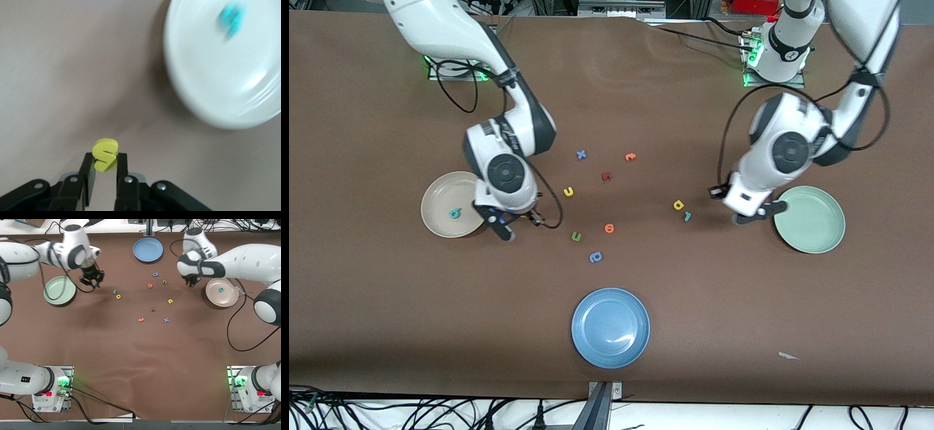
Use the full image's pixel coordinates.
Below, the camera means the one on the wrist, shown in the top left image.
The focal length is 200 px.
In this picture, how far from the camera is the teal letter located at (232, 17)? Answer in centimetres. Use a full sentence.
Measured from the camera, the teal letter located at (232, 17) is 22.3cm away.
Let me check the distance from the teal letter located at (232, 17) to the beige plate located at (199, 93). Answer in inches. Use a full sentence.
The direct distance between the teal letter located at (232, 17) and the beige plate located at (199, 93) works out to 3.7in.
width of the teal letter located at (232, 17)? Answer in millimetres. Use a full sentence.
To grasp the teal letter located at (232, 17), the gripper must open about 36mm.
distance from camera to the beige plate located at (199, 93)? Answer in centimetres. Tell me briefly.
The depth of the beige plate located at (199, 93) is 23.0cm.
